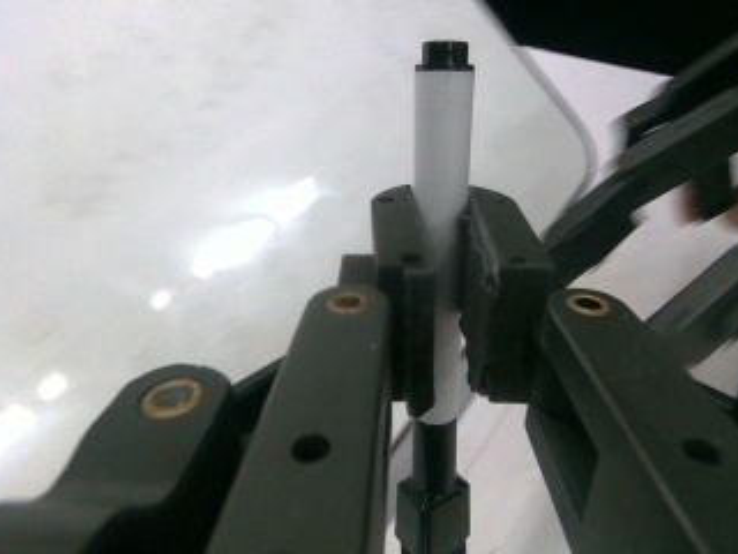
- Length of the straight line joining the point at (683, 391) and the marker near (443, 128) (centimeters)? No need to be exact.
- Around 6cm.
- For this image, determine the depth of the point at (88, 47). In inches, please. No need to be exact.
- Around 8in.
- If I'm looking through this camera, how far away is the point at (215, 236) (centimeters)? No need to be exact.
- Around 20cm.
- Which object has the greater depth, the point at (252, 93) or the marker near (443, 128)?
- The point at (252, 93).
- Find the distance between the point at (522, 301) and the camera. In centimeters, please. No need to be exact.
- Around 8cm.
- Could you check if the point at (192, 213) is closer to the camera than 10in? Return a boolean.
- True
